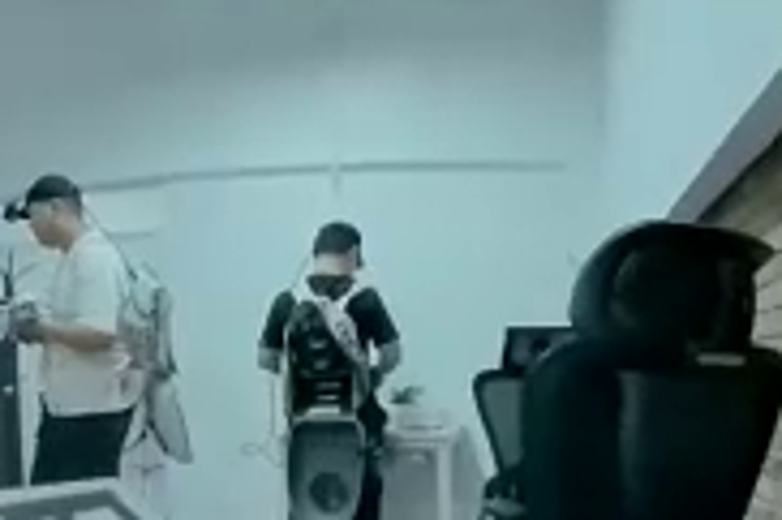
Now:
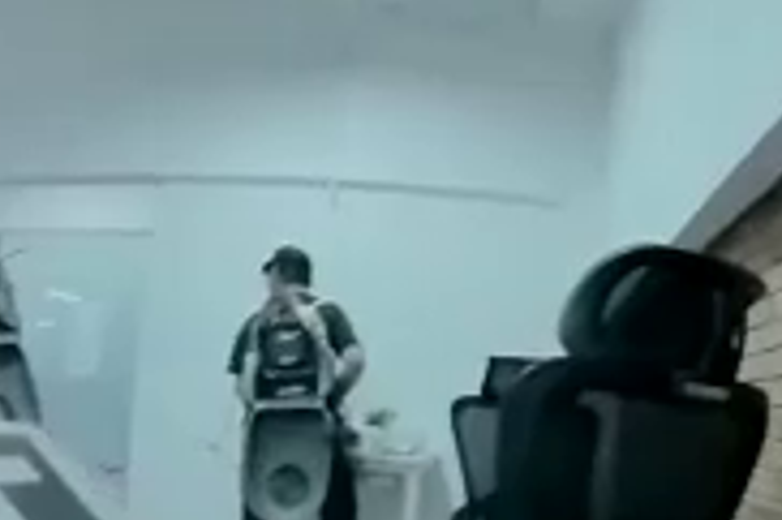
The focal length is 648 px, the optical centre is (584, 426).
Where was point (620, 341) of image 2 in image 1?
[632, 318]
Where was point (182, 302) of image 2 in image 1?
[202, 300]
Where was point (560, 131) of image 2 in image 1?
[556, 94]
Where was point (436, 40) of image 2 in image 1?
[422, 15]
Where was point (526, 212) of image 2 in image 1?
[530, 178]
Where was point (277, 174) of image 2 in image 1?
[280, 163]
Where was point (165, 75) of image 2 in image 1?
[156, 79]
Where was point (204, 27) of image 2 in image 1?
[188, 27]
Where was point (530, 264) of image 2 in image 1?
[539, 226]
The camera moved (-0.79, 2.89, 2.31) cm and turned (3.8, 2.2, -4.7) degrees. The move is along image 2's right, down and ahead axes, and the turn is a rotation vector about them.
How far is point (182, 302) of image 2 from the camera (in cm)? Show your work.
Match in image 1: (202, 300)
Lens distortion: too large to triangulate
Depth ≈ 306.5 cm
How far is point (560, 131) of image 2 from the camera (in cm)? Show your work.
Match in image 1: (556, 94)
Lens distortion: too large to triangulate
Depth ≈ 316.8 cm
